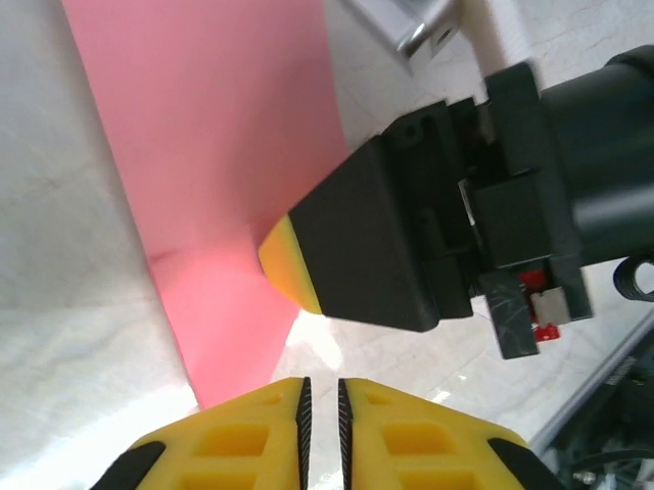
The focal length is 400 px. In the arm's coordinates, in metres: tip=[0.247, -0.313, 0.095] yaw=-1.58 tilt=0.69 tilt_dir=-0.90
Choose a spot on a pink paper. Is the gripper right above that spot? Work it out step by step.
Pink paper: pixel (212, 89)
Where the gripper would land: (217, 330)
Gap right in the image ~ -0.001 m
Gap up in the image ~ 0.091 m
Image right, in the arm's axes = (cos(yaw), sin(yaw)) = (cos(-1.58), sin(-1.58)) = (-0.009, -1.000)
Image up, in the arm's axes = (-sin(yaw), cos(yaw)) = (1.000, -0.009)
Move = gap right * image right + gap up * image up = -0.001 * (-0.009, -1.000) + 0.091 * (1.000, -0.009) = (0.091, 0.000) m
Goal = tip + move = (0.247, -0.313) + (0.091, 0.000) = (0.338, -0.313) m
Length of the move = sqrt(0.091**2 + 0.000**2) = 0.091 m
Lined up (within 0.02 m)? 0.091 >= 0.02, so no
